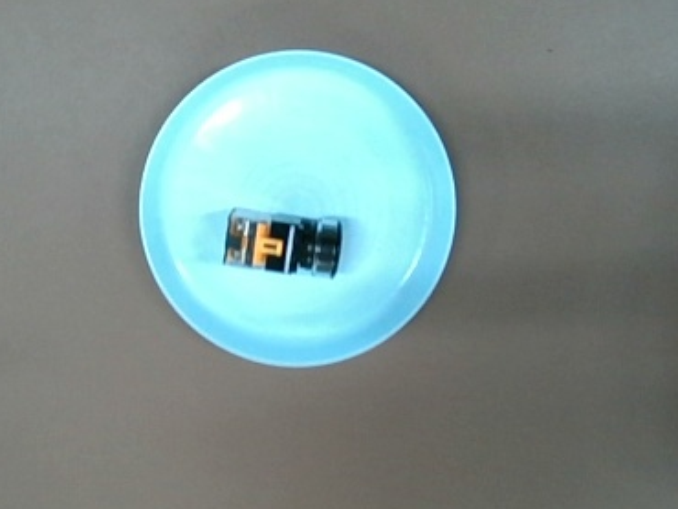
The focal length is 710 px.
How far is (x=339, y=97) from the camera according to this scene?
0.419 meters

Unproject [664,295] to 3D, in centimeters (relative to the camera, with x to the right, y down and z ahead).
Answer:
(20.3, 2.7, 46.2)

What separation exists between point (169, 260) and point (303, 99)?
0.410 ft

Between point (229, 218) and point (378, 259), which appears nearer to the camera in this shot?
point (229, 218)

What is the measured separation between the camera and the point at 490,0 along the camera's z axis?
0.422 m

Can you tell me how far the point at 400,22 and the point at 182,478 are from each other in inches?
12.71

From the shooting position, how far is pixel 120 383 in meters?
0.456

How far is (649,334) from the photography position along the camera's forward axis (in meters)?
0.467

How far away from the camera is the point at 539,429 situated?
18.75 inches

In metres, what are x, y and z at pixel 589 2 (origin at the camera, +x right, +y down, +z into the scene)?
(0.139, -0.140, 0.425)

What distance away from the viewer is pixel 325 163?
43.0cm

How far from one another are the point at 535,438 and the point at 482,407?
4.3cm

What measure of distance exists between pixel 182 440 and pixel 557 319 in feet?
0.847

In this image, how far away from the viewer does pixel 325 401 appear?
46.5 centimetres

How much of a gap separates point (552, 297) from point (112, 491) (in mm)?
322

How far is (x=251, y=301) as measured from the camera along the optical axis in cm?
44.4

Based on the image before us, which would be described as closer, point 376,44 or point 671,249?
point 376,44

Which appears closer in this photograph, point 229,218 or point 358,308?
point 229,218

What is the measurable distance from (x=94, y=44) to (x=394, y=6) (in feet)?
0.572

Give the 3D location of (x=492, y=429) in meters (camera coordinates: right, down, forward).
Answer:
(0.101, 0.117, 0.475)

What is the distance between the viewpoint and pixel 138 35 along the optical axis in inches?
16.33
